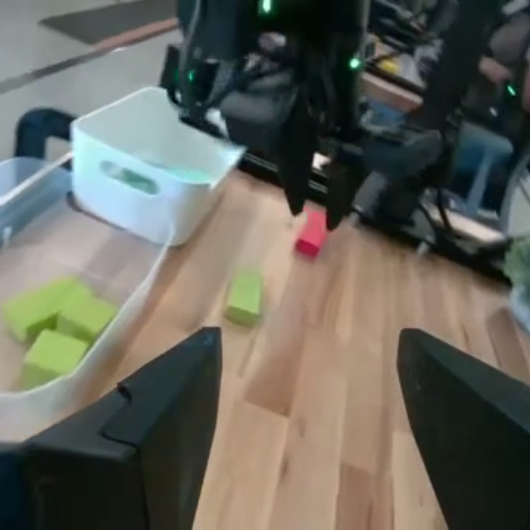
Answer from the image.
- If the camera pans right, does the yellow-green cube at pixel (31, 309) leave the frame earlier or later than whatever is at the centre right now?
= earlier
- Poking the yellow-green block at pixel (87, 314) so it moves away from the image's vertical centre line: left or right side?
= right
